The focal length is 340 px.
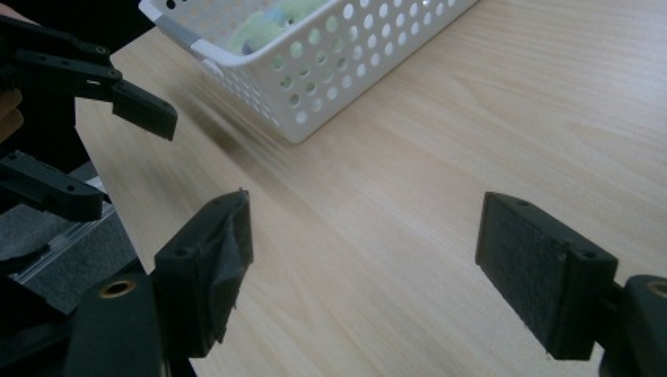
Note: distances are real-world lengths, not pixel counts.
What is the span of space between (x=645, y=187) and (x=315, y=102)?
0.199 metres

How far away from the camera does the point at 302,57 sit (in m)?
0.217

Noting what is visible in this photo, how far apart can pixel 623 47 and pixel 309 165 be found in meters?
0.230

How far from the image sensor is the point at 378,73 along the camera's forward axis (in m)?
0.271

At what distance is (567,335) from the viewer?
7.0 cm

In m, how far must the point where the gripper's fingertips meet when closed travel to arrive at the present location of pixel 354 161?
0.129

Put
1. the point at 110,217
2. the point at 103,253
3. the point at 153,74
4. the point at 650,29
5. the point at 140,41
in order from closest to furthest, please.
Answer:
1. the point at 650,29
2. the point at 153,74
3. the point at 140,41
4. the point at 103,253
5. the point at 110,217

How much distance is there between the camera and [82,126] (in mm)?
381

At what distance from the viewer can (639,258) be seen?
0.157 metres

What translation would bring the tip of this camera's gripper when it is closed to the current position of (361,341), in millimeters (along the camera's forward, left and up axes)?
(57, -5, -70)

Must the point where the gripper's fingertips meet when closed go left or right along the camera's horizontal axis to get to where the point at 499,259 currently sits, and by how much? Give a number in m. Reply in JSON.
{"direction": "right", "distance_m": 0.036}

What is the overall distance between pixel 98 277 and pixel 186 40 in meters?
1.135

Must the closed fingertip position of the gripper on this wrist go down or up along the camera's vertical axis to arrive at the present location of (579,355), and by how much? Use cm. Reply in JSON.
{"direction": "down", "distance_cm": 2.8}

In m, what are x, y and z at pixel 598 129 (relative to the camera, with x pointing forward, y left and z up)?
(0.201, -0.157, 0.035)

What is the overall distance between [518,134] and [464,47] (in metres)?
0.102

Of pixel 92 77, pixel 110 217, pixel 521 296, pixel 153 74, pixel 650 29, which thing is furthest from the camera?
pixel 110 217

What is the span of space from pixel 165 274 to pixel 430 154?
0.622 ft

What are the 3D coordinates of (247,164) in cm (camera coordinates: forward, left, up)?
(26.8, 6.6, 1.9)

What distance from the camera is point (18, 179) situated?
152 millimetres

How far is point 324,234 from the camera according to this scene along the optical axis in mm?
211

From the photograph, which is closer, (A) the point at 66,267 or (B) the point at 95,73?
(B) the point at 95,73

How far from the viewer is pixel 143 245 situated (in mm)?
249

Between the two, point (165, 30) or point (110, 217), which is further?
point (110, 217)

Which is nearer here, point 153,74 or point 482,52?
point 482,52

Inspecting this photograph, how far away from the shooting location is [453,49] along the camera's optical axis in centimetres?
27.8

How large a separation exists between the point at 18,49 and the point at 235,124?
14.5cm

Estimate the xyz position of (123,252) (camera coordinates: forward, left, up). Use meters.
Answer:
(1.119, 0.689, -0.211)
